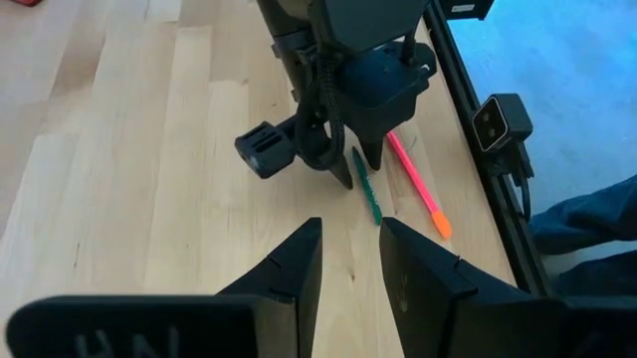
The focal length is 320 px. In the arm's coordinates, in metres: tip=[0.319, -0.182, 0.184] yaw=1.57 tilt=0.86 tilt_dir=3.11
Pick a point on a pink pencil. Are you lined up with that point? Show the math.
Pink pencil: pixel (441, 223)
Spot straight below the gripper: (327, 314)
Offset right in the image: about 0.110 m
Offset up in the image: about 0.080 m
Image right, in the arm's axes = (cos(yaw), sin(yaw)) = (cos(1.57), sin(1.57)) = (0.001, 1.000)
Image up, in the arm's axes = (-sin(yaw), cos(yaw)) = (-1.000, 0.001)
Move = offset right * image right + offset up * image up = 0.110 * (0.001, 1.000) + 0.080 * (-1.000, 0.001) = (-0.080, 0.110) m
Target = tip + move = (0.319, -0.182) + (-0.080, 0.110) = (0.239, -0.072) m
Distance to move = sqrt((-0.080)^2 + 0.110^2) = 0.136 m
Lined up (within 0.02 m)? 0.136 >= 0.02, so no
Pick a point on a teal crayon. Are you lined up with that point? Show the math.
Teal crayon: pixel (361, 169)
Spot straight below the gripper: (327, 314)
Offset right in the image: about 0.037 m
Offset up in the image: about 0.139 m
Image right, in the arm's axes = (cos(yaw), sin(yaw)) = (cos(1.57), sin(1.57)) = (0.001, 1.000)
Image up, in the arm's axes = (-sin(yaw), cos(yaw)) = (-1.000, 0.001)
Move = offset right * image right + offset up * image up = 0.037 * (0.001, 1.000) + 0.139 * (-1.000, 0.001) = (-0.139, 0.037) m
Target = tip + move = (0.319, -0.182) + (-0.139, 0.037) = (0.180, -0.145) m
Distance to move = sqrt((-0.139)^2 + 0.037^2) = 0.144 m
Lined up (within 0.02 m)? 0.144 >= 0.02, so no
